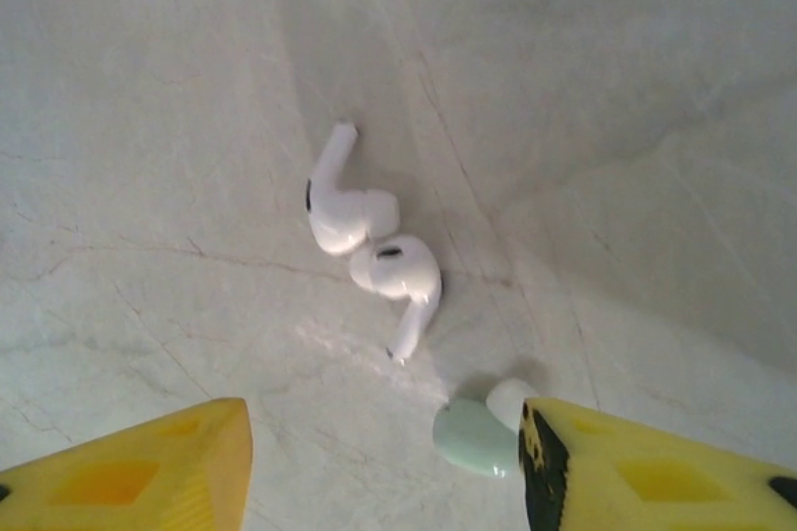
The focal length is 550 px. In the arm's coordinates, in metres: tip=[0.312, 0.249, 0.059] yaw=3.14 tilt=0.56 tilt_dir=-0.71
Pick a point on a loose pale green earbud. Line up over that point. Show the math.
Loose pale green earbud: pixel (472, 436)
Where the gripper would land: (465, 343)
Error right in the image ≈ 0.004 m
Error up in the image ≈ -0.022 m
Image right, in the arm's axes = (cos(yaw), sin(yaw)) = (cos(3.14), sin(3.14)) = (-1.000, 0.002)
Image up, in the arm's axes = (-sin(yaw), cos(yaw)) = (-0.002, -1.000)
Move = error right × image right + error up × image up = 0.004 × (-1.000, 0.002) + (-0.022) × (-0.002, -1.000) = (-0.004, 0.022) m
Goal = tip + move = (0.312, 0.249) + (-0.004, 0.022) = (0.308, 0.271) m
Length of the move = √((-0.004)² + 0.022²) = 0.022 m
Lined up before moving (within 0.02 m)? 0.022 ≥ 0.02, so no
